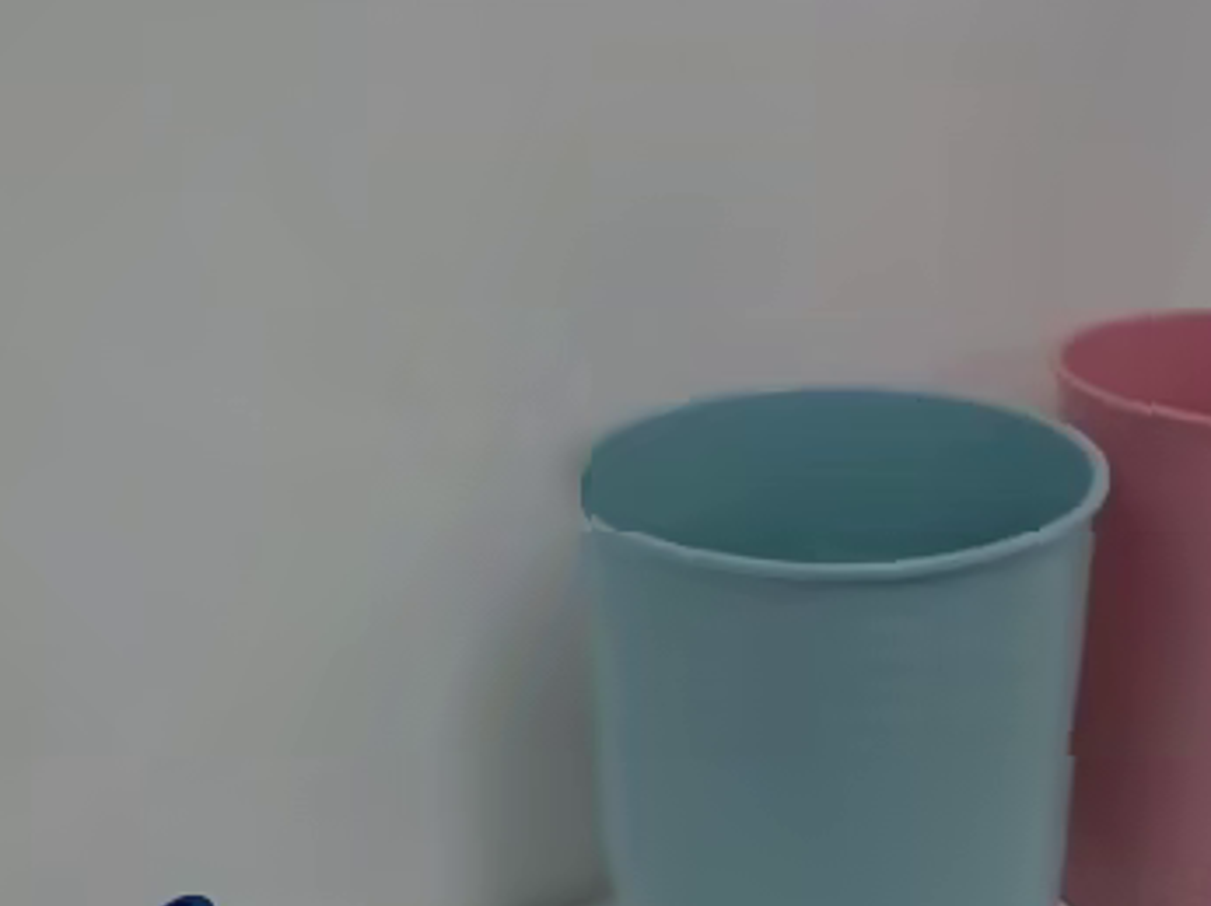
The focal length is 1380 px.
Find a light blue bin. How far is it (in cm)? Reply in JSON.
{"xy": [831, 708], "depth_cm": 36.6}
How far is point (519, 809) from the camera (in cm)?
54.9
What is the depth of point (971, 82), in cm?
52.5
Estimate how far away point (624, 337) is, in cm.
49.8
